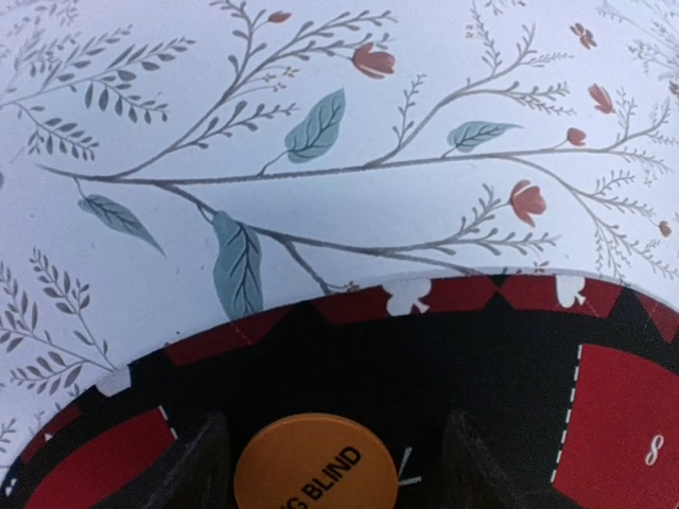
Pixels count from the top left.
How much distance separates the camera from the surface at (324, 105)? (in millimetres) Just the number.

114

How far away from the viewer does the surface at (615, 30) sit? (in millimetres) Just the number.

132

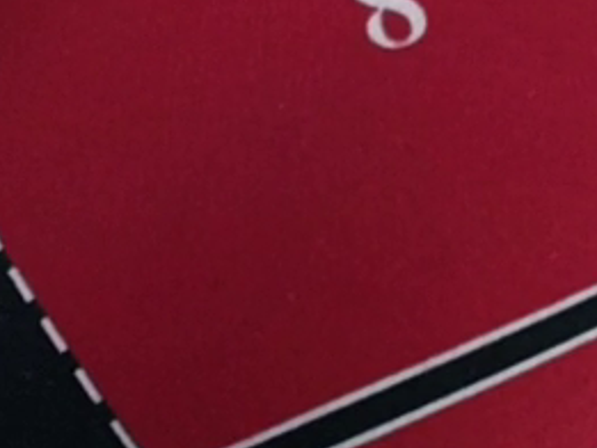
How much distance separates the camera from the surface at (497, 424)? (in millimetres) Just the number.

93

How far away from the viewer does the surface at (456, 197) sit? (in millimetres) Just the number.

97

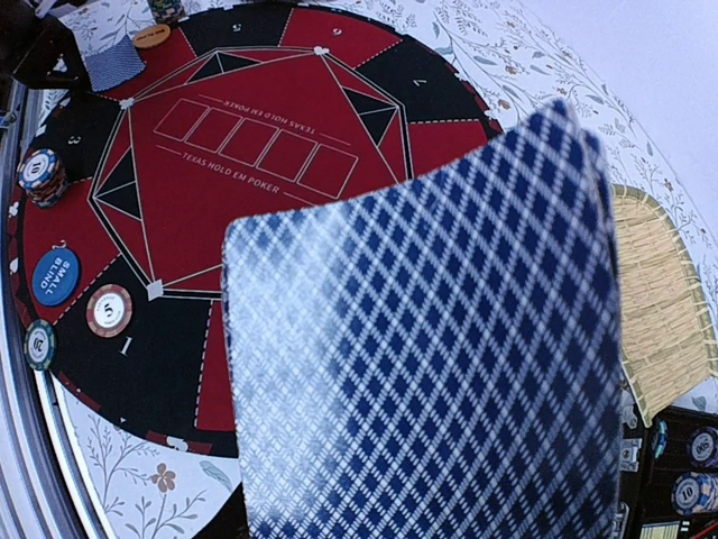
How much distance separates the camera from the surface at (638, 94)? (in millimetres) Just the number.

395

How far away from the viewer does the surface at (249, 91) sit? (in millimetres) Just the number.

324

